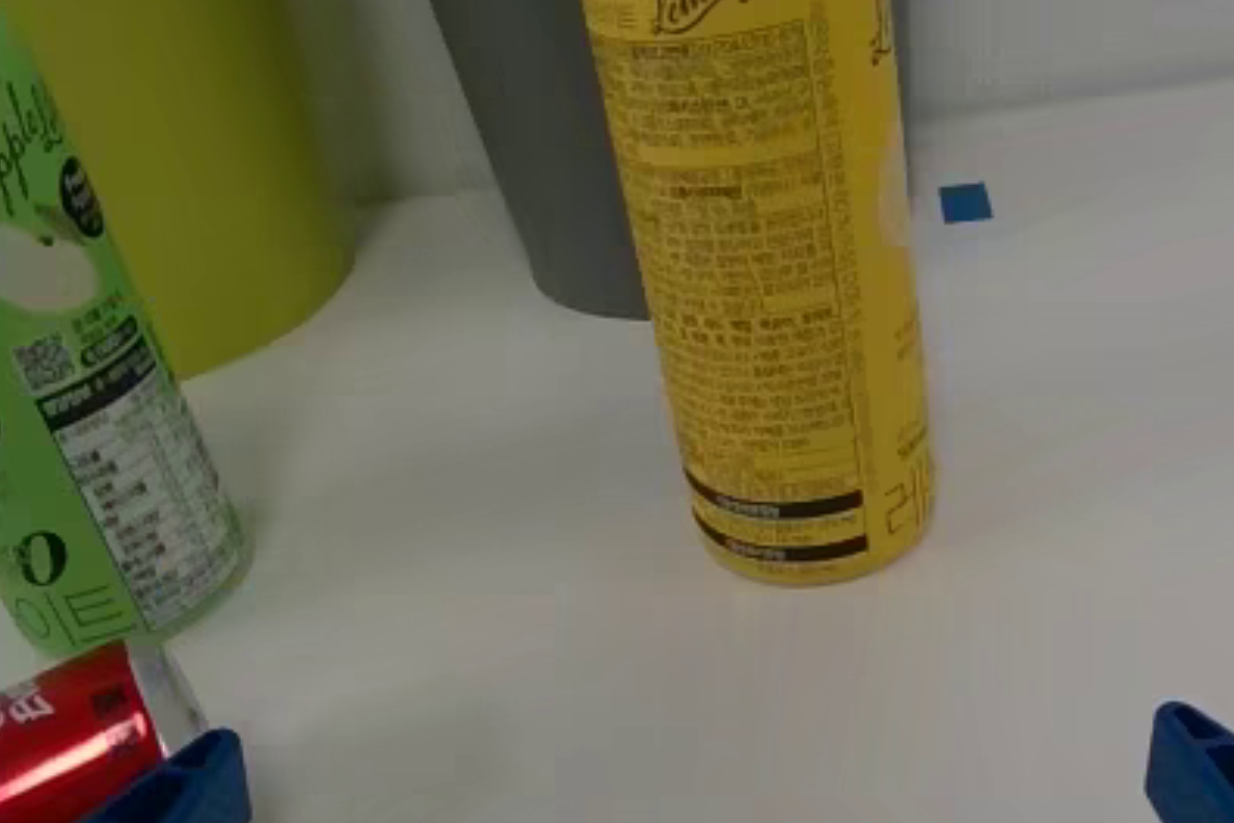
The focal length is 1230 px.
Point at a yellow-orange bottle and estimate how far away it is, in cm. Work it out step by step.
Position in the image: (755, 151)
Edge pixels: (606, 120), (899, 78)
Apparent size = √((899 − 606)² + (120 − 78)²) = 296 px
True size ≈ 6.1 cm
Depth = focal length × true size ÷ apparent size = 1230 × 6.1 ÷ 296 = 25.3 cm
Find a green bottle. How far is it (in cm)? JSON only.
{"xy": [85, 369], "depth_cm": 29.1}
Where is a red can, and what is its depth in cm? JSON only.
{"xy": [51, 755], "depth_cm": 22.5}
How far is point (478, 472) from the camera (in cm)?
37.4
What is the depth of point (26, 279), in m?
0.276
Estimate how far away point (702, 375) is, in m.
0.276
